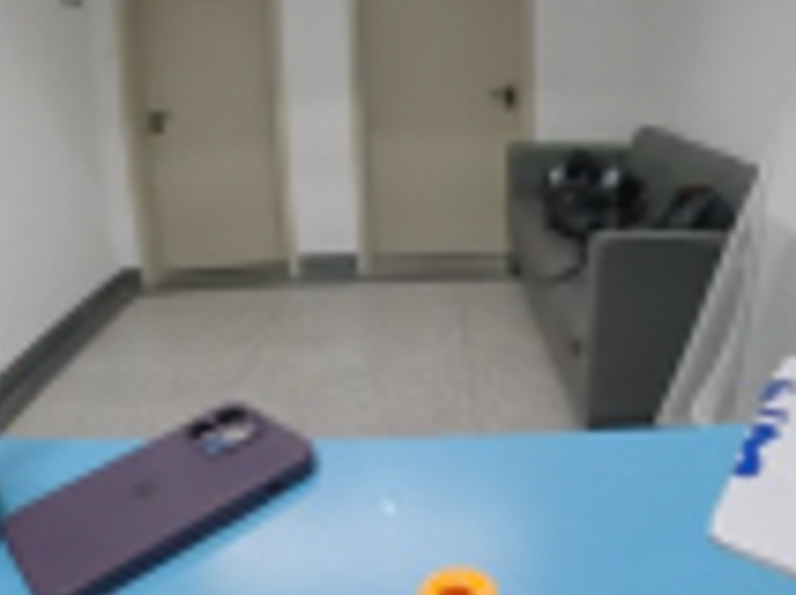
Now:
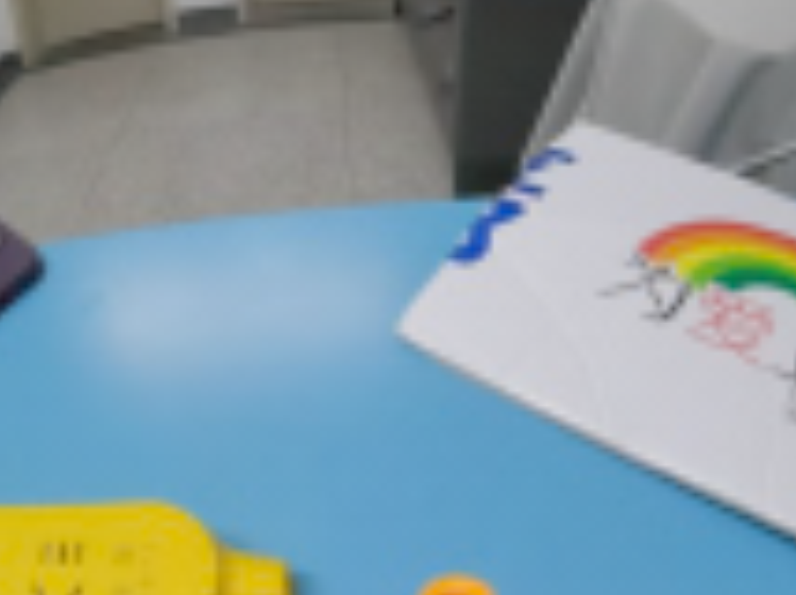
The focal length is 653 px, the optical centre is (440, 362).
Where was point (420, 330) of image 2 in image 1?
[730, 533]
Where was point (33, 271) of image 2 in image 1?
[306, 465]
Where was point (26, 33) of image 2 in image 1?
[148, 254]
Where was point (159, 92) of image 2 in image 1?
[284, 334]
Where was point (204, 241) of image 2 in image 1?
[488, 456]
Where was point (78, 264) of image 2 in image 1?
[345, 463]
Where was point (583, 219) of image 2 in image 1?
out of view
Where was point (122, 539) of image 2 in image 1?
out of view
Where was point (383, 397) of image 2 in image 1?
[710, 594]
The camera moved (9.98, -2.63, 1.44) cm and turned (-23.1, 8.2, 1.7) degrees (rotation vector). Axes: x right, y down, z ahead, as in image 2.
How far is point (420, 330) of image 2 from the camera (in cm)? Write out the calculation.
In image 1: (730, 533)
Lens distortion: too large to triangulate
Depth by eye ~ 28.0 cm
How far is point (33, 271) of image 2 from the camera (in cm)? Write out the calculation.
In image 1: (306, 465)
Lens distortion: too large to triangulate
Depth by eye ~ 29.2 cm
